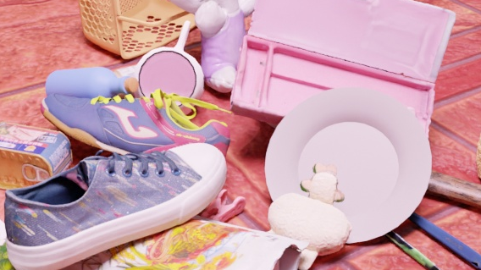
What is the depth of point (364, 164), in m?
0.82
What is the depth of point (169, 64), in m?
0.93
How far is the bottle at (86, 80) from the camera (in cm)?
95.6
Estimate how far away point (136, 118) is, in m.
0.84
